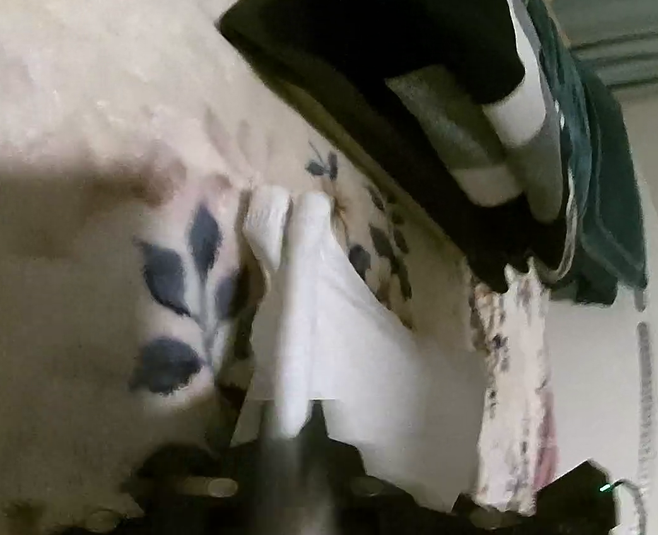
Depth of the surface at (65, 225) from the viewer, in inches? approximately 3.6 in
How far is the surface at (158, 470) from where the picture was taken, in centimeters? approximately 10.0 cm
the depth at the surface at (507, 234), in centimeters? approximately 24.9 cm
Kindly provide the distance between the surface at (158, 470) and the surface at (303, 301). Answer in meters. approximately 0.076 m
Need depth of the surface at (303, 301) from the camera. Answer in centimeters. approximately 13.4 cm
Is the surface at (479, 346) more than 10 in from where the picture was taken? yes
